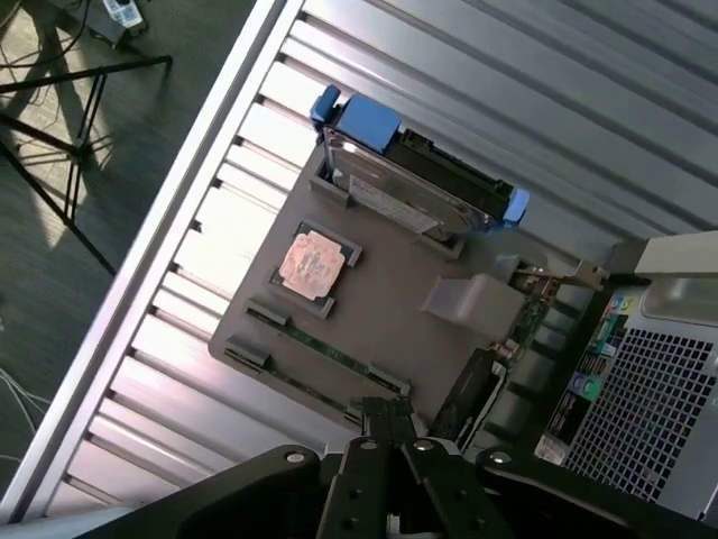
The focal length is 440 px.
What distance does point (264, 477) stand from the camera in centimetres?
9.1

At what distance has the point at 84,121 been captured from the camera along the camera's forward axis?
3.752 ft

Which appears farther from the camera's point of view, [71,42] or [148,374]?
[71,42]

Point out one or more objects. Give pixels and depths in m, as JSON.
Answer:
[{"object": "blue-framed hard drive", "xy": [416, 186], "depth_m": 0.225}, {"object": "ram", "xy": [329, 349], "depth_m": 0.353}]

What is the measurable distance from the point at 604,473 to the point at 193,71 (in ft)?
4.192

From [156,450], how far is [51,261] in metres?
1.067

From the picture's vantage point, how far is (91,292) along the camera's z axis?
1.183 meters

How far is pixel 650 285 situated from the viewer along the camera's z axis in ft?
1.044

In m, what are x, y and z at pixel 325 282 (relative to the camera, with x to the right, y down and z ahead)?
(-0.025, 0.006, 0.349)

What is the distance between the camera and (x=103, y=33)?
115.0cm

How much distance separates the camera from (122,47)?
1185 mm

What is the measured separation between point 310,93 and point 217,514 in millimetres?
351

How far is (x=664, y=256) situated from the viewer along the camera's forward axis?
296 mm

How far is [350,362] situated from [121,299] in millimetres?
199

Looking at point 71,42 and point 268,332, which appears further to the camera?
point 71,42

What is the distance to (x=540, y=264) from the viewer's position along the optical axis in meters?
0.369

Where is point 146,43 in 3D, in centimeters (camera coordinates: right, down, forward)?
(-57.2, -62.8, 118.4)

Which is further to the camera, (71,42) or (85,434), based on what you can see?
(71,42)
